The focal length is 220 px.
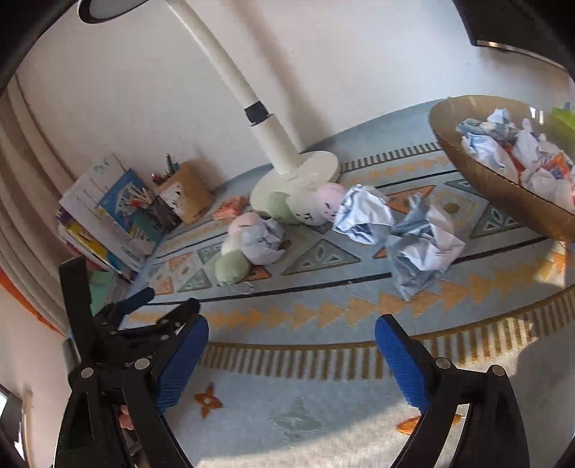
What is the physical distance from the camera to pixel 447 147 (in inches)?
5.51

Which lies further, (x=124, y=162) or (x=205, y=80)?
(x=124, y=162)

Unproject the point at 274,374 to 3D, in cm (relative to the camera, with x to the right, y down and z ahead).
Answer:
(-1.4, 10.3, 17.4)

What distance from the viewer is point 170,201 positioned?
0.429 m

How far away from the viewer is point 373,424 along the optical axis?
0.112 m

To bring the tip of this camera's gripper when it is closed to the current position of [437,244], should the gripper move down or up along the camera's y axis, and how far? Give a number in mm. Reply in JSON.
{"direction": "up", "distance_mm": 44}

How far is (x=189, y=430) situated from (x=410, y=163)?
0.428 m

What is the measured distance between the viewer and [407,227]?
0.532 ft

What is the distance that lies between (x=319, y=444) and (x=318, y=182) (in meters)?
0.298

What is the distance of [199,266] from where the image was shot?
343mm

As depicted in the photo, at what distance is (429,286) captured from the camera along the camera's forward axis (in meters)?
0.155

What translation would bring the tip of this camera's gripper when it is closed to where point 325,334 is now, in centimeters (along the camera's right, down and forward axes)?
(2.8, 3.0, 4.7)

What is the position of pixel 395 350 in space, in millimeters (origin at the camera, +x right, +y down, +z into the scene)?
(47, 43, 85)

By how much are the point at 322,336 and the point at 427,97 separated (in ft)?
1.357

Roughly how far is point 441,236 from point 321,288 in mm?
120

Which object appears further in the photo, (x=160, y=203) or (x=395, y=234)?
(x=160, y=203)

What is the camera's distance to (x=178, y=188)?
0.413m

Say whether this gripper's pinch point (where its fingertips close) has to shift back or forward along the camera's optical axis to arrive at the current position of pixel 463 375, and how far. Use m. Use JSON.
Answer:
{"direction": "back", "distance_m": 0.075}

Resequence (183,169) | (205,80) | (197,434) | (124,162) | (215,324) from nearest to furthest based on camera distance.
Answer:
(197,434) < (215,324) < (205,80) < (183,169) < (124,162)

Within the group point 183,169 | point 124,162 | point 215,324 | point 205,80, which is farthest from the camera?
point 124,162

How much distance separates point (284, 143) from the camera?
1.060 feet

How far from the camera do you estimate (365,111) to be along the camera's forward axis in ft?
1.034

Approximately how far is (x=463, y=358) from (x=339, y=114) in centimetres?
39.6

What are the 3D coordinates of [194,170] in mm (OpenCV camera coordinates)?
(-230, -204, 470)

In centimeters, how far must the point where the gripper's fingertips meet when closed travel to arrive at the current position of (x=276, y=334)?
8.1

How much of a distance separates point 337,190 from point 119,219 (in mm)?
527

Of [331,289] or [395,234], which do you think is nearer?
[395,234]
